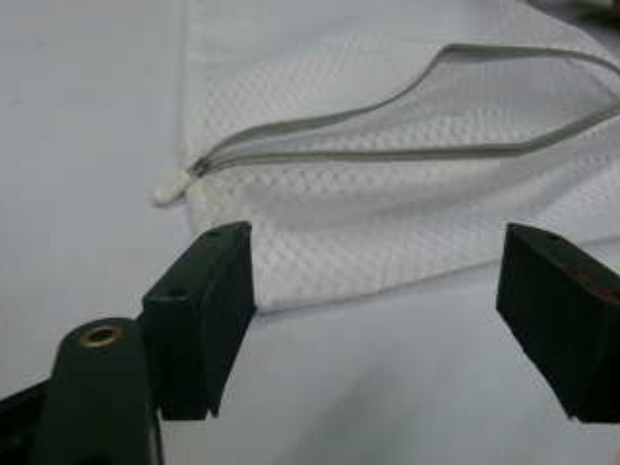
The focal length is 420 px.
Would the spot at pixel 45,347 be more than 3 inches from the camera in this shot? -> Yes.
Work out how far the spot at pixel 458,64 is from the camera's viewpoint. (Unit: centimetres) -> 27.7 centimetres.
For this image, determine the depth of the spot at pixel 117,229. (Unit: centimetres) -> 18.4 centimetres.
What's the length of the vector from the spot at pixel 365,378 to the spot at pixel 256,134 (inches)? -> 5.3 inches.
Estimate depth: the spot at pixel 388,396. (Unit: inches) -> 5.4 inches.
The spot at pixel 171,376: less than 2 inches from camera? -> No.
